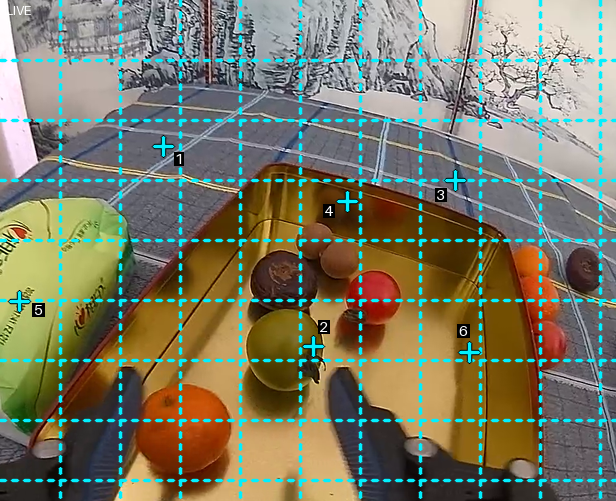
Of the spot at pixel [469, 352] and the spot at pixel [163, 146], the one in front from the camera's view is the spot at pixel [469, 352].
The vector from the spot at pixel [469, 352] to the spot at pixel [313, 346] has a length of 4.5 inches.
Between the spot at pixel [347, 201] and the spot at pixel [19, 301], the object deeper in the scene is the spot at pixel [347, 201].
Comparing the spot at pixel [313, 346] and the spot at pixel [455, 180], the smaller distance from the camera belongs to the spot at pixel [313, 346].
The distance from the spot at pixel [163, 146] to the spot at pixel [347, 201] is 9.3 inches.
